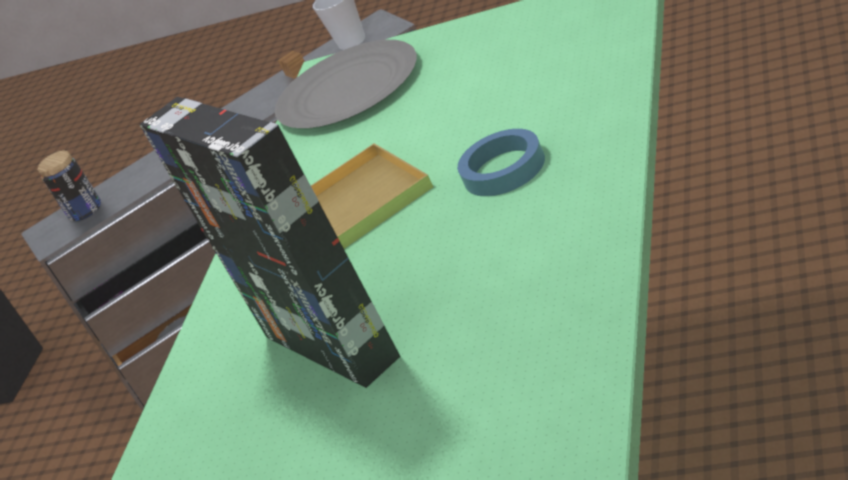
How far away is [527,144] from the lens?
159.8cm

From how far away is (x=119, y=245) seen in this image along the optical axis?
2657 mm

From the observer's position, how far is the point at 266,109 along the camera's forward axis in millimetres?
2756

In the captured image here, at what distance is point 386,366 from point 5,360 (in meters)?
2.184

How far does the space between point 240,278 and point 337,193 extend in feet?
0.989

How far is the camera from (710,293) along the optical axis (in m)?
2.638

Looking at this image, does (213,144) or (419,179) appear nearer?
(213,144)

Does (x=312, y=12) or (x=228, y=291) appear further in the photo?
(x=312, y=12)

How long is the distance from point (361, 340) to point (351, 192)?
1.267ft

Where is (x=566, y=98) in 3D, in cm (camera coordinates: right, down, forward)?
(18.0, -17.9, 169.9)

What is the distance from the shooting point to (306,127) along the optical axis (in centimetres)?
188.3

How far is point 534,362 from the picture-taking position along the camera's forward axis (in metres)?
1.313

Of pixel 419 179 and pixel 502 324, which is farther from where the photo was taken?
pixel 419 179

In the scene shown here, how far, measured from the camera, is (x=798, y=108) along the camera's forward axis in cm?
302.6

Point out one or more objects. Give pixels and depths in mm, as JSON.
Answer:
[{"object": "tray", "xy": [368, 191], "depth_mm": 1699}, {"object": "plate", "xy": [345, 83], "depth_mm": 1976}]

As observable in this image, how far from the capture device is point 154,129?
4.420 ft

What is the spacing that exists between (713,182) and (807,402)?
28.98 inches

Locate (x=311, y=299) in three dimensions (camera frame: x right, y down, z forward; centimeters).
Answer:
(-11.1, 5.9, 132.9)
